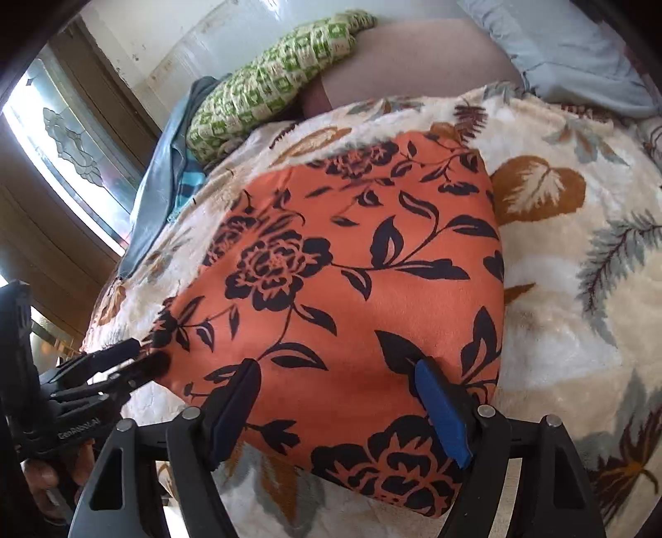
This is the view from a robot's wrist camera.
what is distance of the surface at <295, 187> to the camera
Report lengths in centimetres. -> Its depth is about 22.5 cm.
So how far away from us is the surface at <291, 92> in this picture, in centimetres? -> About 43.7 cm.
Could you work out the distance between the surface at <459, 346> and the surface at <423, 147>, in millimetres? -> Somewhere around 168 mm.
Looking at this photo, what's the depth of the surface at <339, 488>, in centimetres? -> 11.6 cm or so.
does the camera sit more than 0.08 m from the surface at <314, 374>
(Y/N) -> Y
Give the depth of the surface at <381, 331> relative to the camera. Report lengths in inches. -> About 4.7 in.
